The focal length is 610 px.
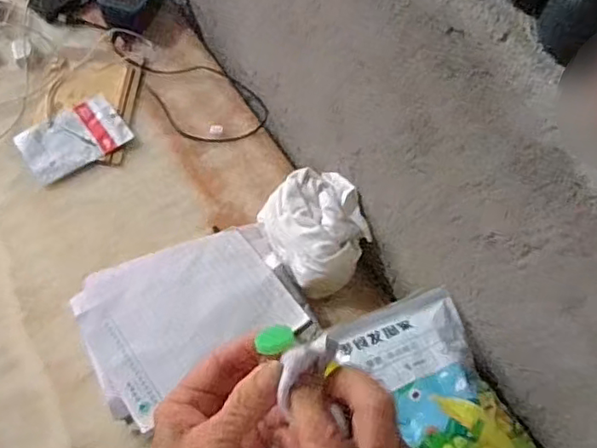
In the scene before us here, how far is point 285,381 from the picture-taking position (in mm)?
319

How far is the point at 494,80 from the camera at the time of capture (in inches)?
21.79

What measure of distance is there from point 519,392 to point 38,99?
865 mm

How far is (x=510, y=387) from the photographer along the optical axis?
75.1 centimetres

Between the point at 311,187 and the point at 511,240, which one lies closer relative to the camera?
the point at 511,240

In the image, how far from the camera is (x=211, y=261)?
86.9 centimetres

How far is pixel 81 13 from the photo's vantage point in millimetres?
1115

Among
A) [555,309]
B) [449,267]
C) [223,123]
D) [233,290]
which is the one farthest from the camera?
[223,123]

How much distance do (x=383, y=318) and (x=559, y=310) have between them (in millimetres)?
214

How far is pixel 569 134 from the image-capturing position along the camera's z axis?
0.51 m

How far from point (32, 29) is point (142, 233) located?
472 mm

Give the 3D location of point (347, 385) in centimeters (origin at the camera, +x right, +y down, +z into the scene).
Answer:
(2.4, 8.2, 31.1)

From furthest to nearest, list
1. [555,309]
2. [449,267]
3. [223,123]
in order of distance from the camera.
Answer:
[223,123]
[449,267]
[555,309]

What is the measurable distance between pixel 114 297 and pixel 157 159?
0.871 feet

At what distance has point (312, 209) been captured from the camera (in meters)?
0.88

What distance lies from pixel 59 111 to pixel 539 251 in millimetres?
788

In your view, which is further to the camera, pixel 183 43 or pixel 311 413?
pixel 183 43

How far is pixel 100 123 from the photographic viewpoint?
1.00 m

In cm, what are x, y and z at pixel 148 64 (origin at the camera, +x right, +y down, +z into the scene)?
(-26.7, -28.4, 107.5)

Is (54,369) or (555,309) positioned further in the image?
(54,369)

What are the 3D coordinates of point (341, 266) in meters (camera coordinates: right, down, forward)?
(0.061, 0.060, 0.873)

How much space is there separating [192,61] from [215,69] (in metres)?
0.04

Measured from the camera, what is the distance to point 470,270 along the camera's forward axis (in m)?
0.71
